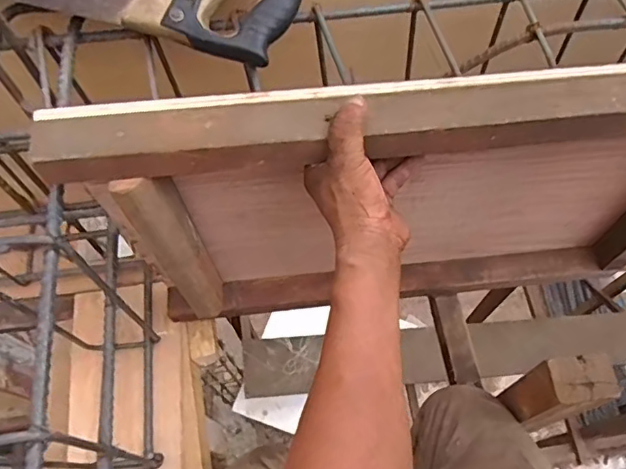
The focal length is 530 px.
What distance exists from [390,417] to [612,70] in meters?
0.352

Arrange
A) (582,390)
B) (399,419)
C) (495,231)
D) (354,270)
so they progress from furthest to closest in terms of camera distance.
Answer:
(495,231) → (582,390) → (354,270) → (399,419)

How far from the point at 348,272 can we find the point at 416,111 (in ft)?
0.491

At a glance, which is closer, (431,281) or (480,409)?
(480,409)

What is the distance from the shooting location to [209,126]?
17.45 inches

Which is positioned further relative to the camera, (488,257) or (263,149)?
(488,257)

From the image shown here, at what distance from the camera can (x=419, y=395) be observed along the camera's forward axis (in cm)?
181.6

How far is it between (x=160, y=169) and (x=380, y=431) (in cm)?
27.2

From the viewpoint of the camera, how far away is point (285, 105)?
0.455 m

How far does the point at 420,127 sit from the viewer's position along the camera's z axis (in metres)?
0.436

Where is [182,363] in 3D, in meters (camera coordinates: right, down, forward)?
(-0.186, 0.187, 0.771)

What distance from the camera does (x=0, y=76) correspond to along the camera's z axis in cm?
53.8

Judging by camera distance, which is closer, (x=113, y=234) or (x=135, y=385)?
(x=113, y=234)

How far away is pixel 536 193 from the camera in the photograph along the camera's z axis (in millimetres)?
634

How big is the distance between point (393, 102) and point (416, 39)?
242 mm

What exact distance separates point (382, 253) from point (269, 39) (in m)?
0.253

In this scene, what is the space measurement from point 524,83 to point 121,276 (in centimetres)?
61.4

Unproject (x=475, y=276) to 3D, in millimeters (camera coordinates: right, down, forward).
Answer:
(238, 62, 759)

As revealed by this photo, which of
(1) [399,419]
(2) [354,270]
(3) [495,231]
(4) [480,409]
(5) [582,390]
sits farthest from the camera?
(3) [495,231]

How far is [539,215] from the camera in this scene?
0.681 meters

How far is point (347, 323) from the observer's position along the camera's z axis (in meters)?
0.386

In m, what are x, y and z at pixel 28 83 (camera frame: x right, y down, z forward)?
(-0.293, -0.155, 0.584)

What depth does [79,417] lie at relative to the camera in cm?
74.3
